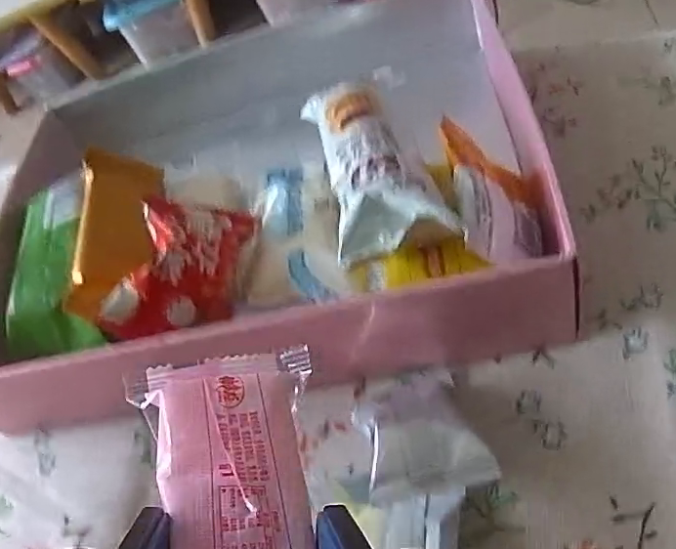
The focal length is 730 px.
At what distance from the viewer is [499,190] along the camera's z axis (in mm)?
257

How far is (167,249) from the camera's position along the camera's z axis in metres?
0.256

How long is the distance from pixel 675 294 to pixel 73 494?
23.8 cm

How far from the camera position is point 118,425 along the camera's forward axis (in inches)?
10.92

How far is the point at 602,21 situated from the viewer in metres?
0.884

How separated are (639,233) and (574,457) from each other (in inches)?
3.77

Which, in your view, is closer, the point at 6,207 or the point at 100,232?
the point at 100,232

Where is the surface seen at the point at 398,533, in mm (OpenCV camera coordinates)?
(19, 76, 207)

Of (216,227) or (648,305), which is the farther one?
(216,227)

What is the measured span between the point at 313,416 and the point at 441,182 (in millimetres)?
95

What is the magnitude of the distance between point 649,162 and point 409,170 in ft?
0.368

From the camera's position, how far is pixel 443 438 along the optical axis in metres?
0.209

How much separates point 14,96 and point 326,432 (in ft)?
4.104

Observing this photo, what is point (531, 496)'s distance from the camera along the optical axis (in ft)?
0.698

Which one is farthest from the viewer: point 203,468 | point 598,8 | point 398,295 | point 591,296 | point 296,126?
point 598,8

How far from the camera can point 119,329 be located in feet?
0.828

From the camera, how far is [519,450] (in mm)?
225

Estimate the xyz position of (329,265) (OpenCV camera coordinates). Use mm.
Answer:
(-3, -3, 263)

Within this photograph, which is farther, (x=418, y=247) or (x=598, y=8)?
(x=598, y=8)

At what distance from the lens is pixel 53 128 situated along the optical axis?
384 mm

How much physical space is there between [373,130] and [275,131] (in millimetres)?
114

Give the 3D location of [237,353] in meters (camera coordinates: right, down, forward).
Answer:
(-0.034, 0.027, 0.245)

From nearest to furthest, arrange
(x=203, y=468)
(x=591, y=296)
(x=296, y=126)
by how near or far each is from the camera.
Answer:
(x=203, y=468) → (x=591, y=296) → (x=296, y=126)
